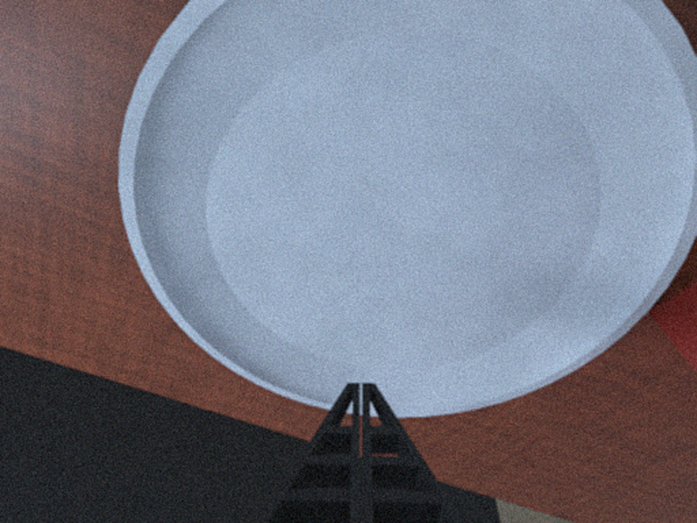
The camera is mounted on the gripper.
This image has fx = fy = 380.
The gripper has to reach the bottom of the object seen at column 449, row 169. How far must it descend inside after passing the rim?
~10 mm.
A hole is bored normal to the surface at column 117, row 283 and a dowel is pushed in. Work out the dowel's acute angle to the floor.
~90°.
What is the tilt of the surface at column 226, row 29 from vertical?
~58°.
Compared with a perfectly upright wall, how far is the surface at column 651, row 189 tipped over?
~65°.
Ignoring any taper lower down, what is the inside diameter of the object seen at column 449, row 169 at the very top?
~180 mm.
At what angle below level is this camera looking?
~53°.
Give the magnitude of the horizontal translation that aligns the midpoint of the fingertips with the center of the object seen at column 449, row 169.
~23 mm.
